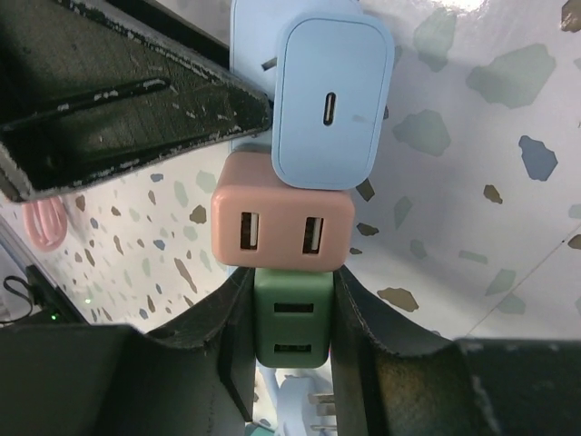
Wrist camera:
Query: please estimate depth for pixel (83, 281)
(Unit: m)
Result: approx. 0.420 meters
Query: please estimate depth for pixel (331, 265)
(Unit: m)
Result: approx. 0.108 meters
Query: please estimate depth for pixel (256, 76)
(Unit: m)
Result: approx. 0.120 meters
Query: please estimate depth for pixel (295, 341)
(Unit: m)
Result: approx. 0.110 meters
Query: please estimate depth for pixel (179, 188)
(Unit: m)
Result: approx. 0.242 meters
